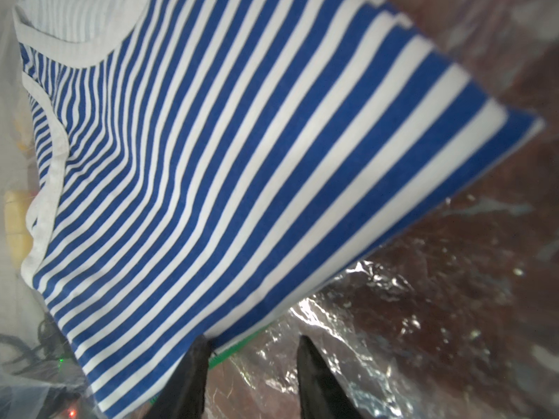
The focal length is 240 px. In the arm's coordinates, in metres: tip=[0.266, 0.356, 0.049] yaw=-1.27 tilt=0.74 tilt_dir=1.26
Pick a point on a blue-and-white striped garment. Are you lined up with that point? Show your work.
Blue-and-white striped garment: pixel (251, 134)
Where the gripper would land, going straight down: (293, 308)
Offset right in the picture: about 0.005 m, after correcting for the viewing angle (in raw pixels, the point is left of the landing spot)
Offset up in the picture: about 0.076 m
Picture right, in the arm's axes = (cos(yaw), sin(yaw)) = (cos(-1.27), sin(-1.27)) = (0.296, -0.955)
Picture up, in the arm's axes = (-sin(yaw), cos(yaw)) = (0.955, 0.296)
Move = offset right * picture right + offset up * picture up = 0.005 * (0.296, -0.955) + 0.076 * (0.955, 0.296) = (0.074, 0.018) m
Target = tip + move = (0.266, 0.356) + (0.074, 0.018) = (0.340, 0.374) m
Distance to move = sqrt(0.074^2 + 0.018^2) = 0.076 m
Lined up (within 0.02 m)? 0.076 >= 0.02, so no
